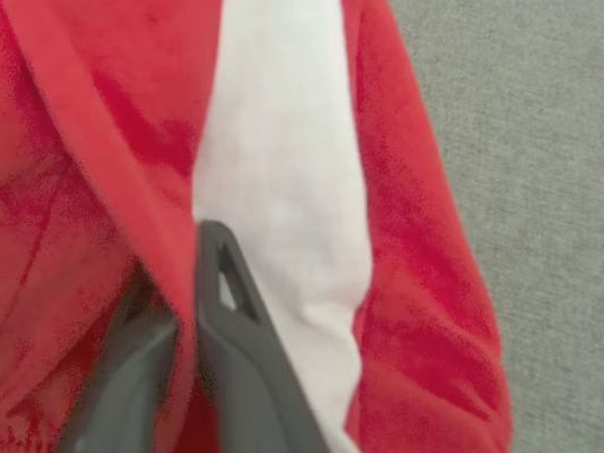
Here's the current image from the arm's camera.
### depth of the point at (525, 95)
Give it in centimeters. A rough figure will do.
19 centimeters

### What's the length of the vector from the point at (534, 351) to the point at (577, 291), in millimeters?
22 millimeters

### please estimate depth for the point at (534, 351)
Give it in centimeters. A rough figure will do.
15 centimeters

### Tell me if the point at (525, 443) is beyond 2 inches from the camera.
yes

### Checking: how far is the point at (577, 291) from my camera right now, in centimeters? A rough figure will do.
16 centimeters

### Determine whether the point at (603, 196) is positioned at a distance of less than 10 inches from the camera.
yes

